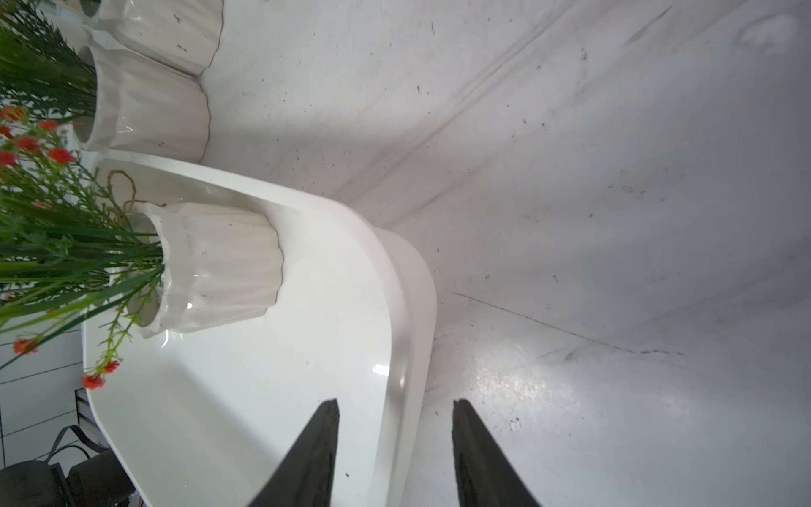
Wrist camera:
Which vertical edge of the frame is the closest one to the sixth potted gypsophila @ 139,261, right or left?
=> left
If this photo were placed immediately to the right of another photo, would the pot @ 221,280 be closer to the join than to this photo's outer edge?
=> yes
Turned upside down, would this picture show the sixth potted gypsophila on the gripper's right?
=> yes
